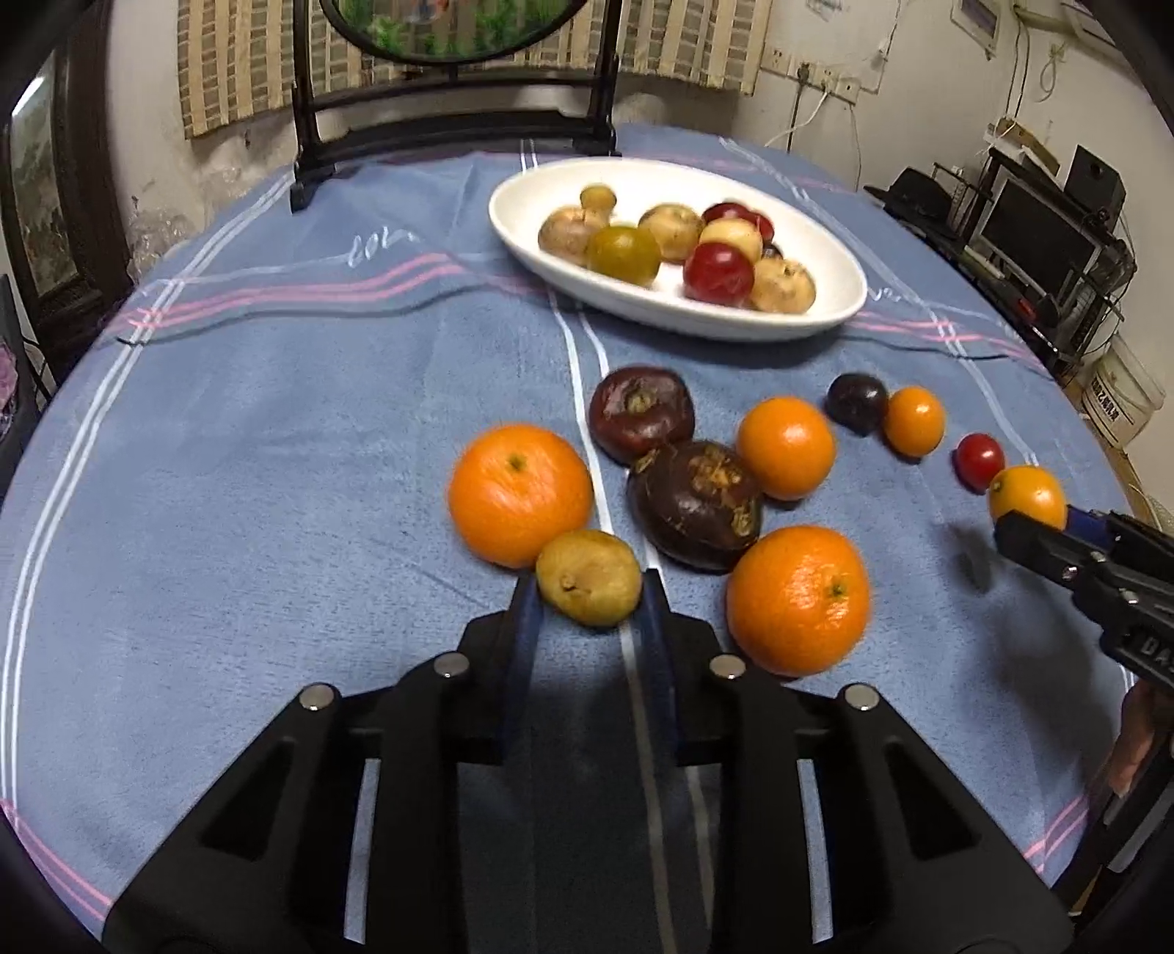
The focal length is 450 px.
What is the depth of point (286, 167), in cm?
41.4
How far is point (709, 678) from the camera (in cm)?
7.6
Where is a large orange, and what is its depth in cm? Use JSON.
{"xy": [519, 488], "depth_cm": 12.6}
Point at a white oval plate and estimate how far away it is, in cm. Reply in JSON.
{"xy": [523, 200], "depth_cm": 27.6}
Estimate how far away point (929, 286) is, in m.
0.33
